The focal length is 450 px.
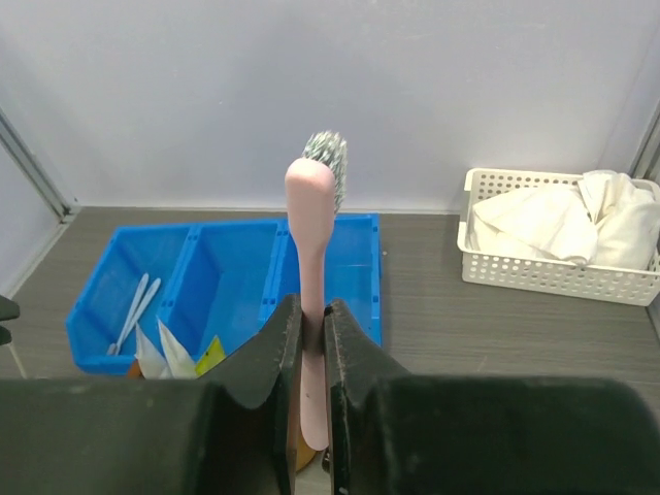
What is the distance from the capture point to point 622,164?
75.7cm

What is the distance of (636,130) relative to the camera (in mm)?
712

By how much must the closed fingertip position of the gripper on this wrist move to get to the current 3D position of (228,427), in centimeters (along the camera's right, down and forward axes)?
(-0.4, -0.2, -10.5)

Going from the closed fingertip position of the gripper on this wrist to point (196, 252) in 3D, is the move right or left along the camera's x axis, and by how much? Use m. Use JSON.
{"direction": "left", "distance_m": 0.210}

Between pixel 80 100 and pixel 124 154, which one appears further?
pixel 124 154

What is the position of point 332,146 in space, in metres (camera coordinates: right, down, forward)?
(0.001, -0.021, 0.096)

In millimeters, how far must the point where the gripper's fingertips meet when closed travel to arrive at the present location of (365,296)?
597

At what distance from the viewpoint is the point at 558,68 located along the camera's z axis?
66.5 centimetres

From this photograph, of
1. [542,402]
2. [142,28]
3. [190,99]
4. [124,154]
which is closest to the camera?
[542,402]

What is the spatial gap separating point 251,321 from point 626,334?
56.0cm

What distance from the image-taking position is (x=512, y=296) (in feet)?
2.315

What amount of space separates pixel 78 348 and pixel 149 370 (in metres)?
0.215

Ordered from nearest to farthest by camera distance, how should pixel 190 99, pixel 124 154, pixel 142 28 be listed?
pixel 142 28
pixel 190 99
pixel 124 154

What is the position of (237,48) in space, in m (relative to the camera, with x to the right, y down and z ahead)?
(-0.150, -0.322, 0.723)

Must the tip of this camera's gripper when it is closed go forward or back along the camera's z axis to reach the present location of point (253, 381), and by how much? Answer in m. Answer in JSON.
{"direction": "back", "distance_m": 0.070}

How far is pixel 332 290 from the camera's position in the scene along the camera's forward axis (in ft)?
2.483

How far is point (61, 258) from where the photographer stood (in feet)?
2.959

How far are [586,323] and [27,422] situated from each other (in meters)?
0.749

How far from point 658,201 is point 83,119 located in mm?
1002

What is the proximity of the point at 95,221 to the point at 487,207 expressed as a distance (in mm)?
817

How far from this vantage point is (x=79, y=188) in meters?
1.011

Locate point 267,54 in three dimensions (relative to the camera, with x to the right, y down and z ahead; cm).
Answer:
(-10.1, -31.2, 72.0)

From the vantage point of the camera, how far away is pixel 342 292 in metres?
0.752

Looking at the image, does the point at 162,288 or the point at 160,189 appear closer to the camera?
the point at 162,288

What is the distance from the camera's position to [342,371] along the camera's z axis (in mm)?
85

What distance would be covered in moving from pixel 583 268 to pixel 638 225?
0.098 metres

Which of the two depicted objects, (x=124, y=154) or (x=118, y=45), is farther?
(x=124, y=154)
